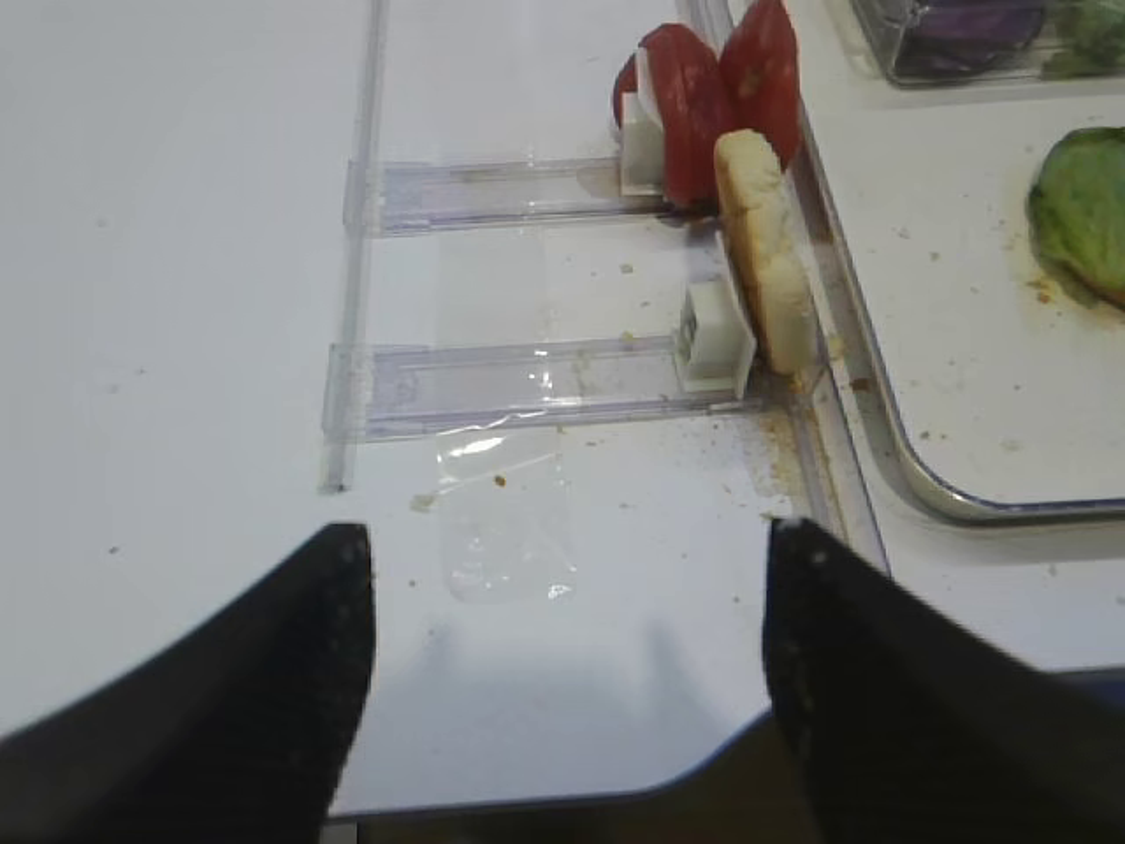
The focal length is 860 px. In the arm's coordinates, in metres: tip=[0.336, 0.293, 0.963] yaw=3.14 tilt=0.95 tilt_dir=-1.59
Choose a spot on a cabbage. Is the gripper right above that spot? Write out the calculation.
Cabbage: at (1076, 203)
Where the gripper would land: (558, 771)
Offset right in the picture ≈ 0.190 m
Offset up in the picture ≈ 0.181 m
Picture right, in the arm's axes = (cos(yaw), sin(yaw)) = (cos(3.14), sin(3.14)) = (-1.000, 0.002)
Picture up, in the arm's axes = (-sin(yaw), cos(yaw)) = (-0.002, -1.000)
Move = offset right × picture right + offset up × picture up = 0.190 × (-1.000, 0.002) + 0.181 × (-0.002, -1.000) = (-0.190, -0.181) m
Goal = tip + move = (0.336, 0.293) + (-0.190, -0.181) = (0.146, 0.112) m
Length of the move = √((-0.190)² + (-0.181)²) = 0.262 m
Lined up (within 0.02 m)? 0.262 ≥ 0.02, so no
